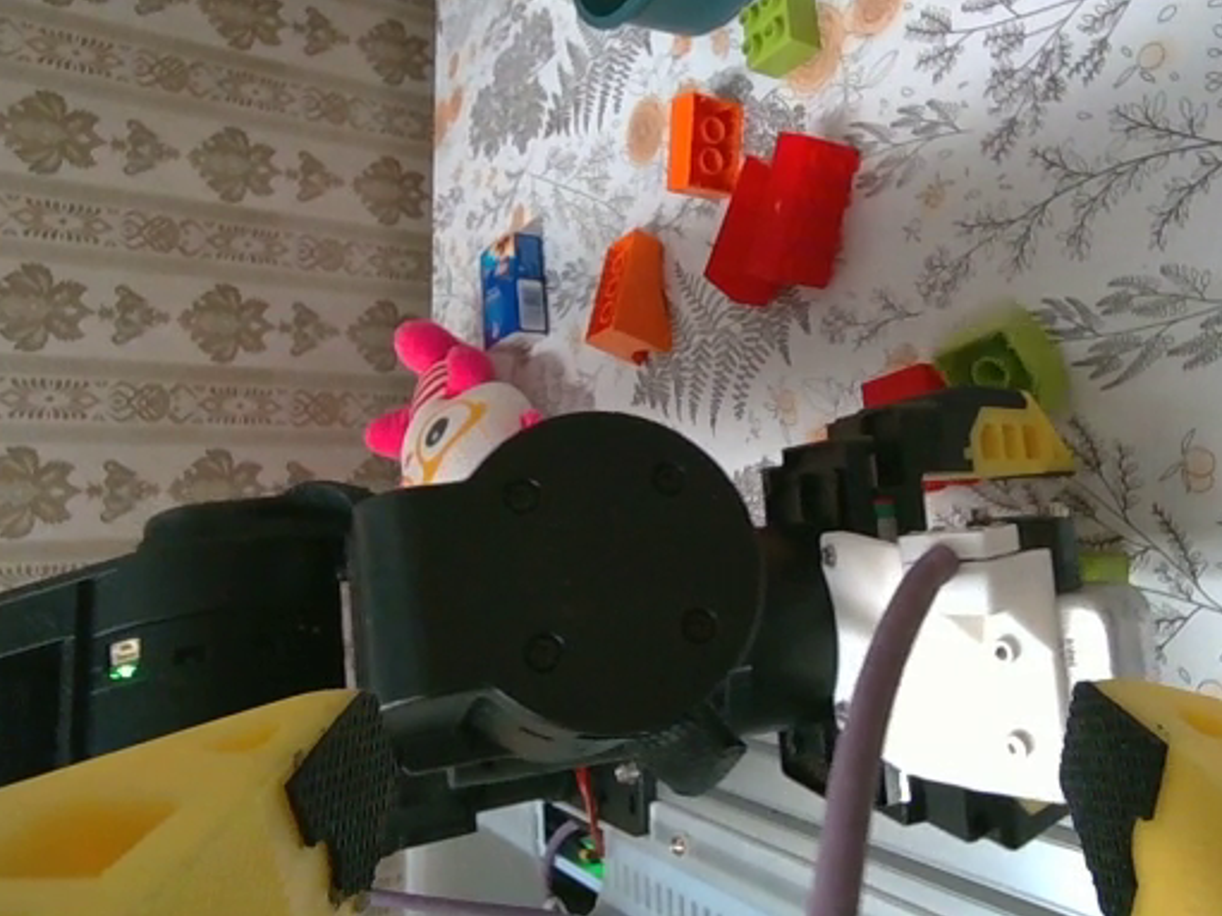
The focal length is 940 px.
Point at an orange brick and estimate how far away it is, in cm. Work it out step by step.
Pixel: (706, 125)
Edge pixels: (701, 197), (709, 97)
Span in pixels = √((709 − 701)² + (197 − 97)²) = 100 px
Real span ≈ 5.1 cm
Depth = focal length × real span ÷ span in pixels = 940 × 5.1 ÷ 100 = 47.9 cm
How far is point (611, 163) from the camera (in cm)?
58.8
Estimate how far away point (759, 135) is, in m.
0.47
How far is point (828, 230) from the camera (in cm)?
41.0
